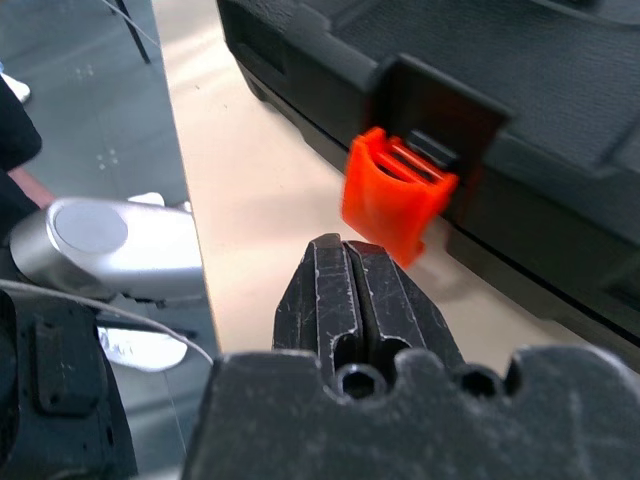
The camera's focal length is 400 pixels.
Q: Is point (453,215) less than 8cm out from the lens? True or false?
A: False
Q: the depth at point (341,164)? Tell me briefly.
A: 15.7cm from the camera.
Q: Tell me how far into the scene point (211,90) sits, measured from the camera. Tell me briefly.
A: 20.3cm.
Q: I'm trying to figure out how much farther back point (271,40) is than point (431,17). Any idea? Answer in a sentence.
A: It's 2.0cm farther away.
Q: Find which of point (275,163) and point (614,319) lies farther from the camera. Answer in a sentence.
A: Point (275,163) is deeper.
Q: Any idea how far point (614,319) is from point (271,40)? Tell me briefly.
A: About 12.9cm apart.
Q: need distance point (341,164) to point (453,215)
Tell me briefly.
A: ~5.5cm
